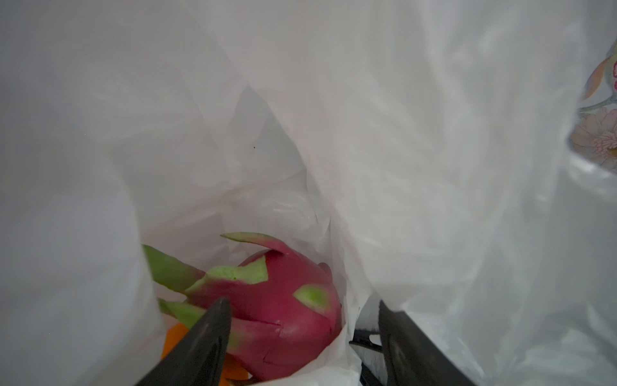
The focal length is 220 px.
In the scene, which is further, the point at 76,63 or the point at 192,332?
the point at 76,63

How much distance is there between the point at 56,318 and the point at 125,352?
0.178ft

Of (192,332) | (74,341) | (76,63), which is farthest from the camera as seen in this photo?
(76,63)

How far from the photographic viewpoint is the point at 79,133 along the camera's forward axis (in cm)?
18.2

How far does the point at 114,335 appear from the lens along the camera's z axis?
0.172 meters

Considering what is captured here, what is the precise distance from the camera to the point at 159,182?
0.197 metres

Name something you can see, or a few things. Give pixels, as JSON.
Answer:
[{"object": "plastic bag", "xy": [400, 133]}, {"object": "pink-red dragon fruit", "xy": [283, 277]}]

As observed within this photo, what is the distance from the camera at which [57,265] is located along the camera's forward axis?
6.55 inches

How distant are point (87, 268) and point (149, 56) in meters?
0.184

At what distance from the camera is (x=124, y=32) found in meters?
0.204

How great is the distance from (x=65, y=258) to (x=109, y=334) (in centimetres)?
6.5

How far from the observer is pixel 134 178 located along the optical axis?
19.1 cm

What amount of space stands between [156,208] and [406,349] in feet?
0.687

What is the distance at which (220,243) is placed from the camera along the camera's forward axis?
8.16 inches

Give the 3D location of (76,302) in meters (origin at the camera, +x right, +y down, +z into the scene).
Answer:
(-0.177, 0.083, 0.167)

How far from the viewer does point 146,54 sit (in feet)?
0.684

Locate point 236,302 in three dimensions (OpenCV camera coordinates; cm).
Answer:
(-4.0, 6.2, 12.5)

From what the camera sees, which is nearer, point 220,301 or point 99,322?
point 220,301
